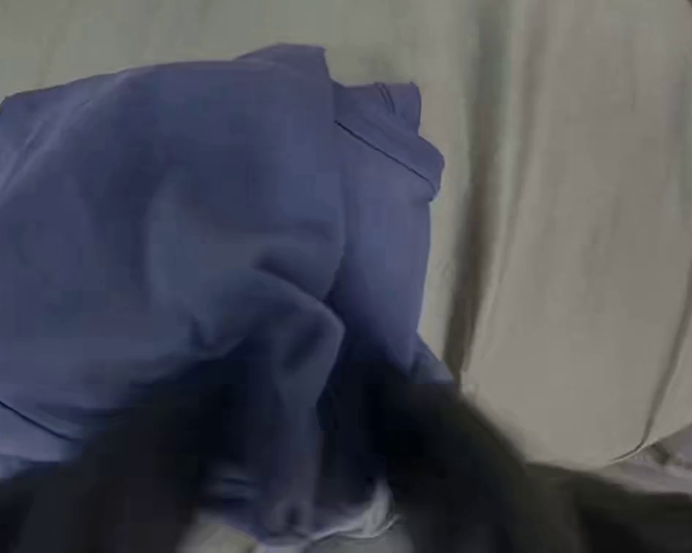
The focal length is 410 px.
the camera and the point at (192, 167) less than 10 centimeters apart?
no

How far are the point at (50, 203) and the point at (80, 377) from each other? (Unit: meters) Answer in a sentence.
The distance from the point at (50, 203) to the point at (80, 377) is 0.079 meters.

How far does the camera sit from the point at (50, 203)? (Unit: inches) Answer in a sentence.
The point at (50, 203) appears at a camera distance of 6.0 inches.

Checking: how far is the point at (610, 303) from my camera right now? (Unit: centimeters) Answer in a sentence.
The point at (610, 303) lies at roughly 14.9 centimeters from the camera.

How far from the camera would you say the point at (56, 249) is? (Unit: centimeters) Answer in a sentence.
The distance between the lens and the point at (56, 249) is 15.2 centimeters.

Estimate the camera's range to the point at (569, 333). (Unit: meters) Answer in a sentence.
The depth of the point at (569, 333) is 0.147 meters.

